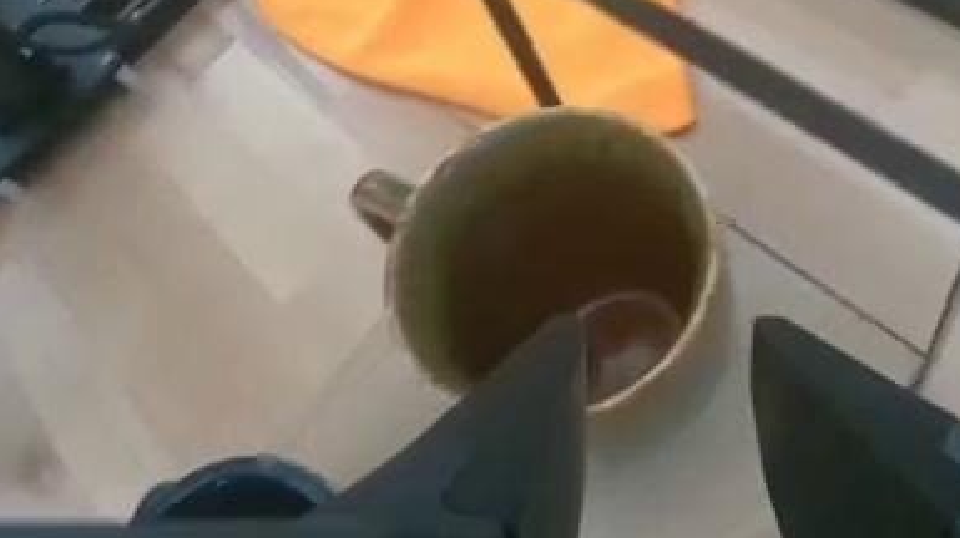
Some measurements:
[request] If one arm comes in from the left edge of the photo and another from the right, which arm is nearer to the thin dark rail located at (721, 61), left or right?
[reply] right
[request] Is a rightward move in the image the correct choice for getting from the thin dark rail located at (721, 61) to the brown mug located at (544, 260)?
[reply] no
